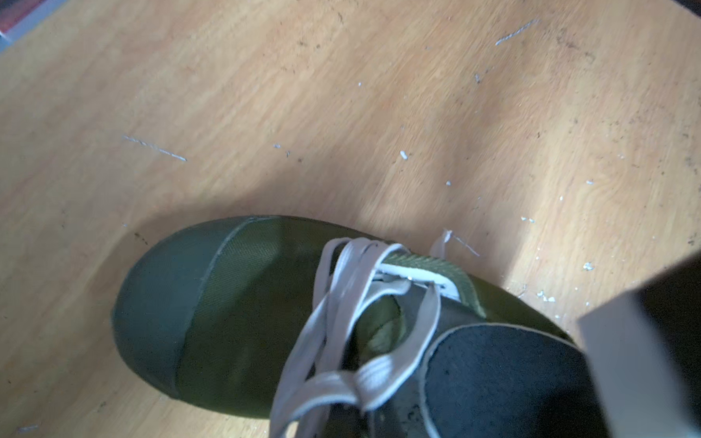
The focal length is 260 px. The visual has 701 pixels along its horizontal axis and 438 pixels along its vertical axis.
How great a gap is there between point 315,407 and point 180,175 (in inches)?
7.43

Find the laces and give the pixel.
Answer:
(373,373)

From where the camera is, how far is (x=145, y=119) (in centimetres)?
20.7

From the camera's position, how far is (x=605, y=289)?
0.738 ft

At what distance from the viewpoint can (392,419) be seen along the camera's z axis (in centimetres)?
6.6

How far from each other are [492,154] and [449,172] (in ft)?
0.156

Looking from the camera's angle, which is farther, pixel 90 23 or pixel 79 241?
pixel 90 23

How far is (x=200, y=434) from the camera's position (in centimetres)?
17.2

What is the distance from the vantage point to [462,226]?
220 millimetres

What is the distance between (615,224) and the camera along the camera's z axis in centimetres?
23.9

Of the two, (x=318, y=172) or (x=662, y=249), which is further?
(x=662, y=249)

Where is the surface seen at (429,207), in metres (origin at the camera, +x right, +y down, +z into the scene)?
(0.066, -0.009, 0.220)

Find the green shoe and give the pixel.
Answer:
(231, 305)

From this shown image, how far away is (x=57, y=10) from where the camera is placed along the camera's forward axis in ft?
0.712

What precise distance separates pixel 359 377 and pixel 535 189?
23.7cm

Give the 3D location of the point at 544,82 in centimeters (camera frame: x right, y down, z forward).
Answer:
(19.6, -12.9, 26.2)

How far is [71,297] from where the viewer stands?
17.8 centimetres

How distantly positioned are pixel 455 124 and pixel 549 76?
0.122m

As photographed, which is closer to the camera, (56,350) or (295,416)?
(295,416)
